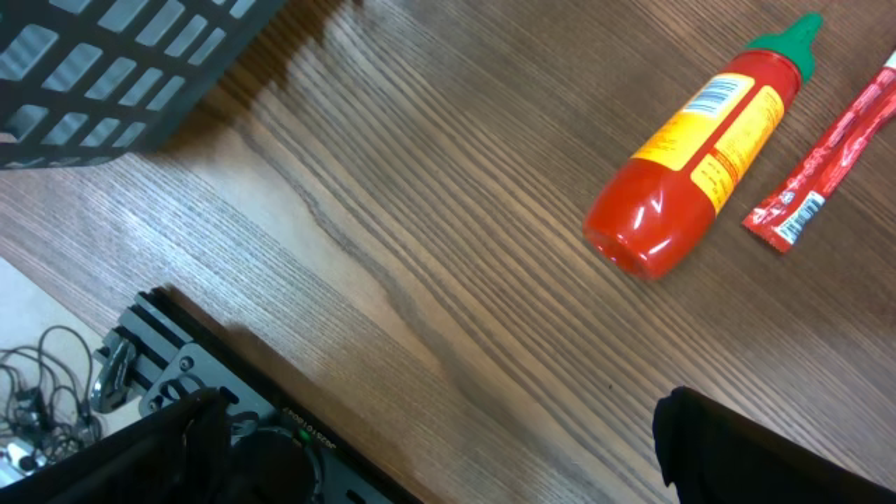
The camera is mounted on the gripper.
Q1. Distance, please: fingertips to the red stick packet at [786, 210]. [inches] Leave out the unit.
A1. 11.7

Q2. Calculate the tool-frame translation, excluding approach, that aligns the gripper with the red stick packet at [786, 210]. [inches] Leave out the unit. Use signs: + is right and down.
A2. (8.5, 1.2)

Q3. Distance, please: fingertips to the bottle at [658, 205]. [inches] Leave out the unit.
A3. 8.0

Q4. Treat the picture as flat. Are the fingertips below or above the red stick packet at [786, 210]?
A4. below

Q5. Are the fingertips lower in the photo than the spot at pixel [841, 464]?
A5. no

